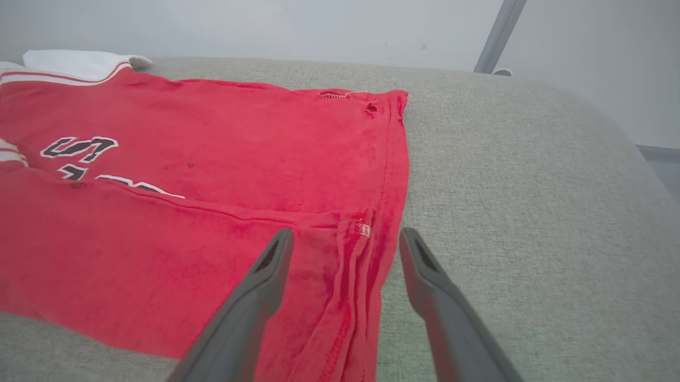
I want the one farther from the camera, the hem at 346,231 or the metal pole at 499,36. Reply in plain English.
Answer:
Comparing the hem at 346,231 with the metal pole at 499,36, the object at greater depth is the metal pole.
